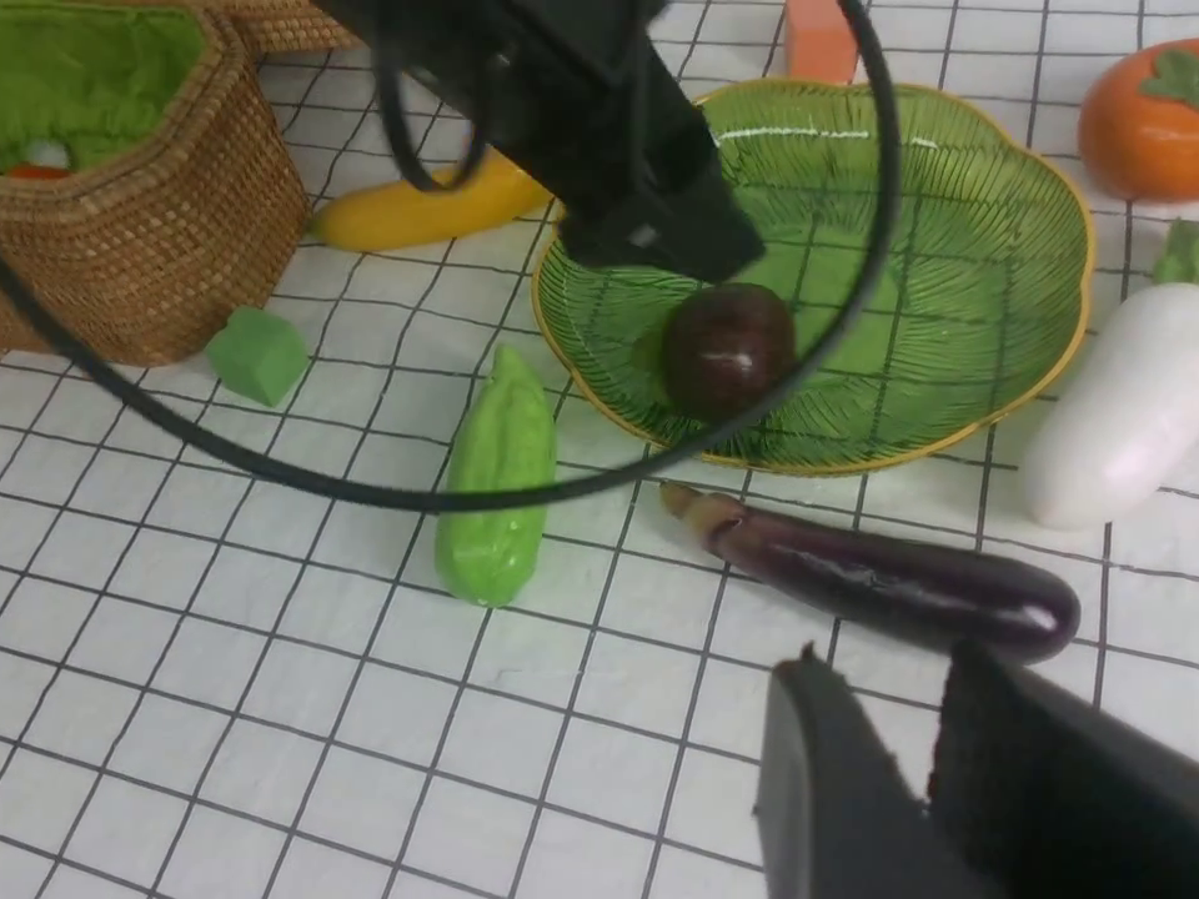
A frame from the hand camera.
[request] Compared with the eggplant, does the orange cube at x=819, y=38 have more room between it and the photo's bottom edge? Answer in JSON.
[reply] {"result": "yes"}
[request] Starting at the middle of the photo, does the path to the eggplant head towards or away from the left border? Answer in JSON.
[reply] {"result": "away from"}
